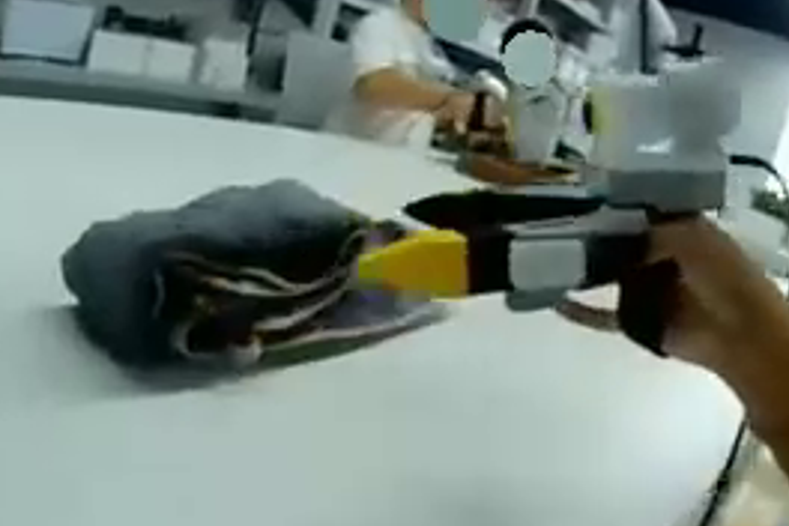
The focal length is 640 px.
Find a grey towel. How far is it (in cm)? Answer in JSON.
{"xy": [237, 276], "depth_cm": 34.3}
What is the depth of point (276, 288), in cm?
36.2
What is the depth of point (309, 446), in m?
0.308
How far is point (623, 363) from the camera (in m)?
0.534
